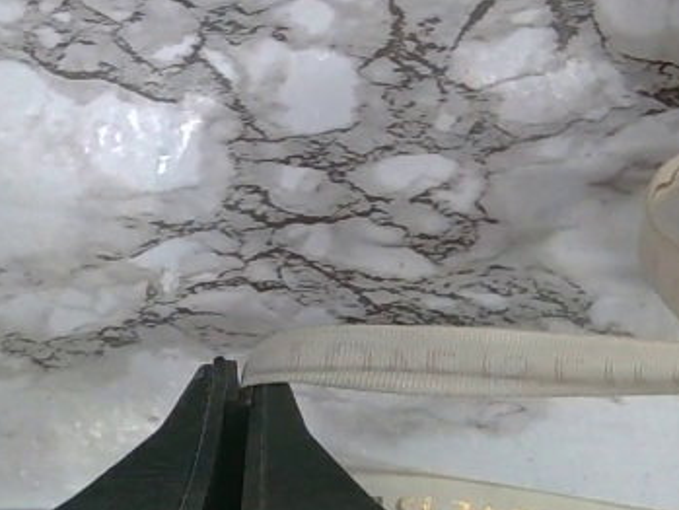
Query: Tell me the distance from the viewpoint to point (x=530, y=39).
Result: 196mm
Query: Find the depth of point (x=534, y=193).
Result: 202mm
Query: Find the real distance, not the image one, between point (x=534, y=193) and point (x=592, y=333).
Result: 41mm
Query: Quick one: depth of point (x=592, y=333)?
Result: 207mm
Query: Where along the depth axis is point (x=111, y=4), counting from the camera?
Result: 185mm
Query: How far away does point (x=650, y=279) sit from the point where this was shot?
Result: 205mm
